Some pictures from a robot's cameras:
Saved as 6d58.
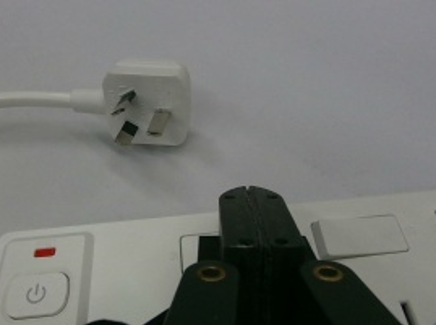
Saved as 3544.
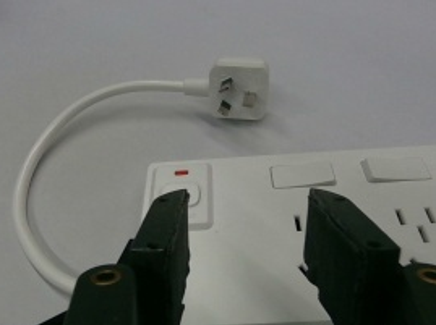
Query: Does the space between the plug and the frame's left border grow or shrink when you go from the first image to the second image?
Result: Grow.
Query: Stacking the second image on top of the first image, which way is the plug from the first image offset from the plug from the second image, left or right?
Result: Left.
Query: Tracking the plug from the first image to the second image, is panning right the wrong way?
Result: No.
